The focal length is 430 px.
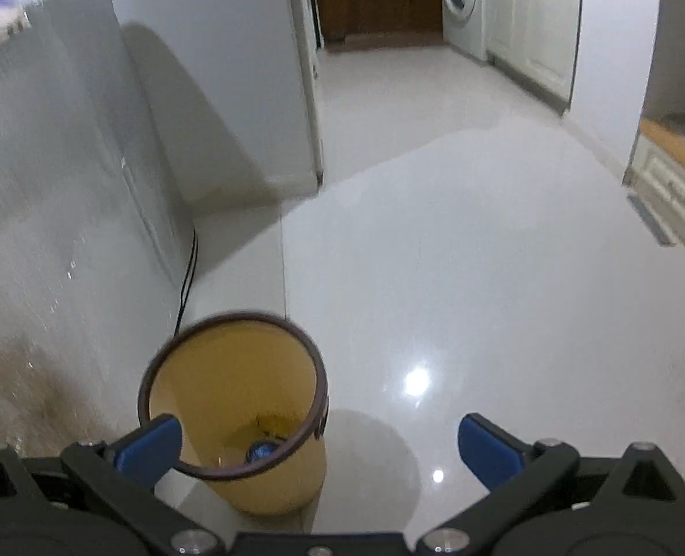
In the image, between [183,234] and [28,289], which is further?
[183,234]

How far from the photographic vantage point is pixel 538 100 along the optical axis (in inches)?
70.76

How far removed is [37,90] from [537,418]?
975 mm

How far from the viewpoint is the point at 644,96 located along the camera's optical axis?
104.2cm

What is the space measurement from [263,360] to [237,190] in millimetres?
732

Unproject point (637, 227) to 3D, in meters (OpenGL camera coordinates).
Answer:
(0.894, 0.170, -1.081)

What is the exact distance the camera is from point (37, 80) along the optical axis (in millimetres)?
450

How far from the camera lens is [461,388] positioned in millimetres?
772

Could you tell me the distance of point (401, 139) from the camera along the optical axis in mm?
1522

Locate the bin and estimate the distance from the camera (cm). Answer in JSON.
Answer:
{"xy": [266, 489], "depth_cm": 51.0}

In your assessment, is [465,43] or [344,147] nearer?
[344,147]

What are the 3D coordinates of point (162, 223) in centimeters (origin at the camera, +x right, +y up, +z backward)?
(-40.4, 12.9, -91.0)

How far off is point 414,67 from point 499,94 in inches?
22.57

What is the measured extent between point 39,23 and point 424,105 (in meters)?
1.60

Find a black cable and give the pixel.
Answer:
(187, 280)

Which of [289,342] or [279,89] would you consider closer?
[289,342]

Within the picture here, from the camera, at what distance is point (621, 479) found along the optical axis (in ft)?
0.22

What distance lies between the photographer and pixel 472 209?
1170 millimetres

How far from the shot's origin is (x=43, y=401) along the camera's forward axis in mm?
418
